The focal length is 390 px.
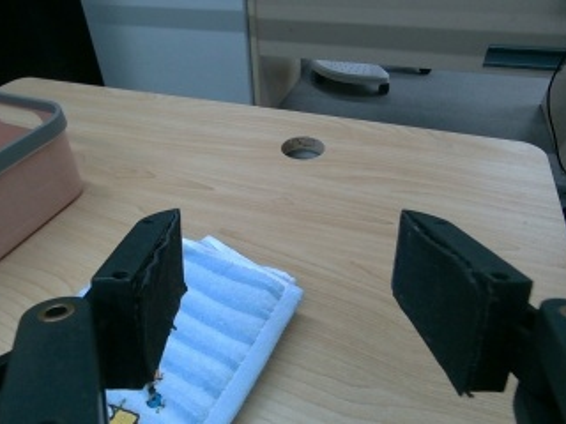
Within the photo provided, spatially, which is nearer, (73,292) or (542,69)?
(73,292)

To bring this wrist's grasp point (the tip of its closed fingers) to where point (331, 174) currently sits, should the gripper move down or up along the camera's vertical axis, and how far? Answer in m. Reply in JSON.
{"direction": "up", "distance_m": 0.046}

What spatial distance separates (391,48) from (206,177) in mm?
1144

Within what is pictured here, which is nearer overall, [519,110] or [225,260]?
[225,260]

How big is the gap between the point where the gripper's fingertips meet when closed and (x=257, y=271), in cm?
15.8

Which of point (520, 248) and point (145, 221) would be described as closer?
point (145, 221)

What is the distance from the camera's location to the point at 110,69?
64.40 inches

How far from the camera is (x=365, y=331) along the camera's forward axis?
0.263 m

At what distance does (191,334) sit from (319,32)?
133.4 centimetres

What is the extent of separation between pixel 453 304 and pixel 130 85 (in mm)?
1834

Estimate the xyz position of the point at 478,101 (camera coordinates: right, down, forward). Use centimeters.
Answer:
(87.1, -49.6, 177.9)

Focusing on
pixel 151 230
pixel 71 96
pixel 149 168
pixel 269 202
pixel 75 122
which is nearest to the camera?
pixel 151 230

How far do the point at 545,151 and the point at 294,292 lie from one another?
157.2cm

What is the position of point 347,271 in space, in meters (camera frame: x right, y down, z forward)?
(0.049, 0.046, 0.303)

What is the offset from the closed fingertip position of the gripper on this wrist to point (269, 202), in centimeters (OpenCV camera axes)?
(-1.4, -1.6, 25.6)

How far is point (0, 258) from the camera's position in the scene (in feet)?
1.035

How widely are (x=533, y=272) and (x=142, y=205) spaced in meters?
0.336

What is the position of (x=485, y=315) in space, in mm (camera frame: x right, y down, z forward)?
(35, 18, 69)

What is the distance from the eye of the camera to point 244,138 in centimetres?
46.3

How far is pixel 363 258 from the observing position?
0.313 m

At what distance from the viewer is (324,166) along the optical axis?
413 millimetres

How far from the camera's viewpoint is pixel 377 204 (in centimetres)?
36.5

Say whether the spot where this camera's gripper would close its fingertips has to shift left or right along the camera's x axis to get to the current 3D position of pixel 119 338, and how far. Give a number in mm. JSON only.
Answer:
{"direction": "left", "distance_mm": 30}

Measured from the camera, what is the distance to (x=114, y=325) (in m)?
0.067

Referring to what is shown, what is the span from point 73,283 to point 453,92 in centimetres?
192.2

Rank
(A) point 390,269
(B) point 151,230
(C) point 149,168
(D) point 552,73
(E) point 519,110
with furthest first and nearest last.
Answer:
(E) point 519,110 > (D) point 552,73 > (C) point 149,168 > (A) point 390,269 > (B) point 151,230

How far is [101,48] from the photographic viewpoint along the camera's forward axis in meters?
1.582
